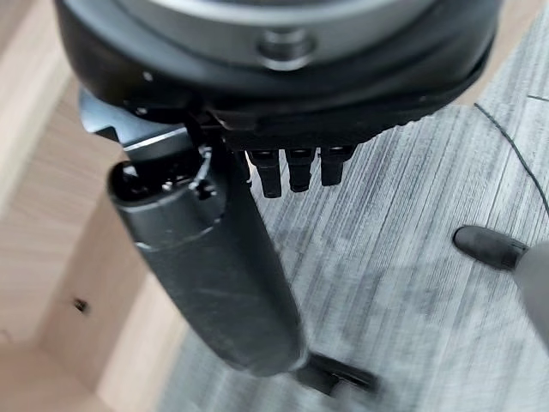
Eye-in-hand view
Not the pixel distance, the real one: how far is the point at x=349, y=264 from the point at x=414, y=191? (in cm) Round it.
22 cm.

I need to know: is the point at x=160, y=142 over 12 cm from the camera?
No.

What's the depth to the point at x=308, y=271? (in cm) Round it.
59 cm.

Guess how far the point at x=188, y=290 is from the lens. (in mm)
74 mm.

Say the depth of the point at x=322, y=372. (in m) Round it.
0.53 m.

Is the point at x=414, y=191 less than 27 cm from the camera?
No.

